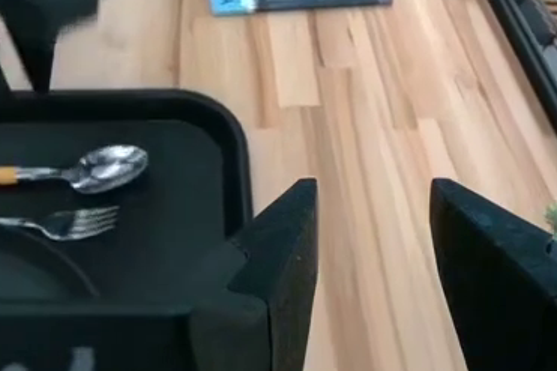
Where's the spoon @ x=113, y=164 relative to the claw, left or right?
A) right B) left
B

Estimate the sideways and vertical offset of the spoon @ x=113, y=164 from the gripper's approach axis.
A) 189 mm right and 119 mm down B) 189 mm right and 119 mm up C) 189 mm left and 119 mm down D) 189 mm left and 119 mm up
C

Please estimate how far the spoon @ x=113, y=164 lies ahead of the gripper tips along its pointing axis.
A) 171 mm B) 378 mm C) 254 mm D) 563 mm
C

